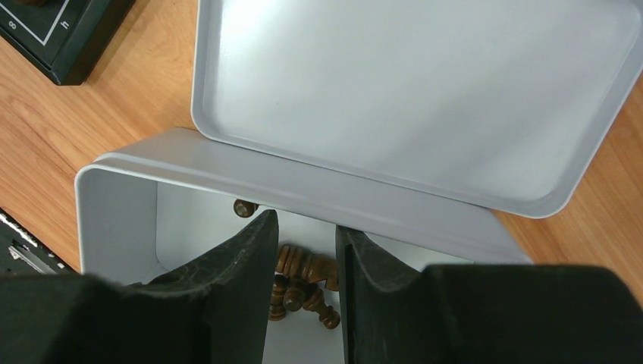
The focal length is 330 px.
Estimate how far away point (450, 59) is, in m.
0.148
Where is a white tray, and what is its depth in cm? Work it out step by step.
Position in the image: (450, 98)
Edges: (192, 108), (619, 108)
Size in the image = 619 - 192 = 427 px
True size ~ 20.0 cm
Depth = focal length * true size / size in the image = 330 * 20.0 / 427 = 15.5 cm
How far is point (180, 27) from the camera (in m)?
0.161
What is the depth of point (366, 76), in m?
0.156
